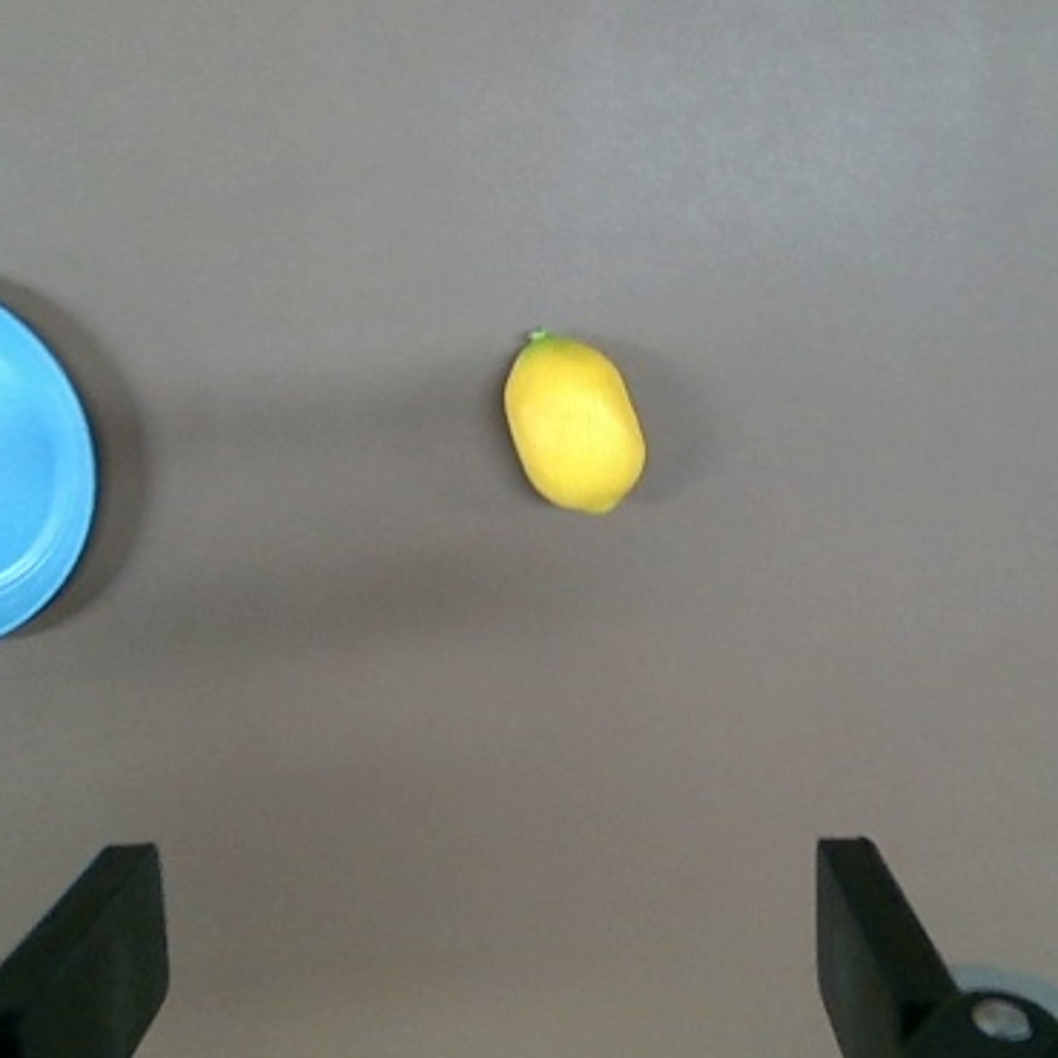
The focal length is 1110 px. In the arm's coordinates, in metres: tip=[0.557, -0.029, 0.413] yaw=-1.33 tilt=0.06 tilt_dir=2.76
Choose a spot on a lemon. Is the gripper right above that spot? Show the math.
Lemon: at (574, 425)
Where the gripper would land: (563, 450)
Offset right in the image ≈ 0.005 m
Offset up in the image ≈ 0.012 m
Image right, in the arm's axes = (cos(yaw), sin(yaw)) = (cos(-1.33), sin(-1.33)) = (0.238, -0.971)
Image up, in the arm's axes = (-sin(yaw), cos(yaw)) = (0.971, 0.238)
Move = offset right × image right + offset up × image up = 0.005 × (0.238, -0.971) + 0.012 × (0.971, 0.238) = (0.013, -0.002) m
Goal = tip + move = (0.557, -0.029) + (0.013, -0.002) = (0.570, -0.031) m
Distance to move = √(0.013² + (-0.002)²) = 0.013 m
Lined up (within 0.02 m)? 0.013 < 0.02, so yes
